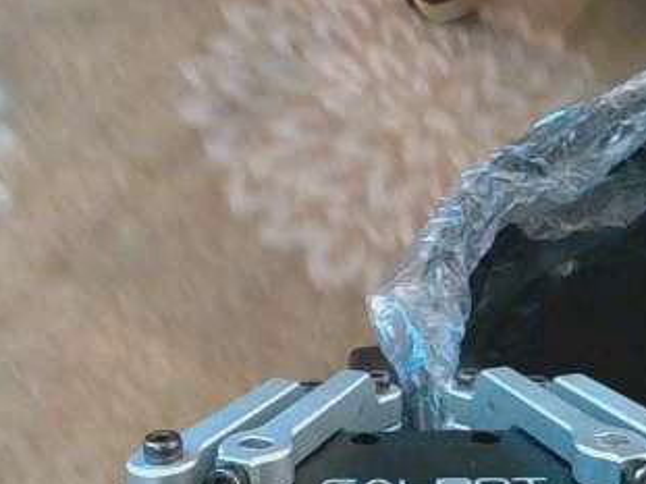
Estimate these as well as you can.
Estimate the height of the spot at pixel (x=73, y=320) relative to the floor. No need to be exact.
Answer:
Its height is 0 cm.
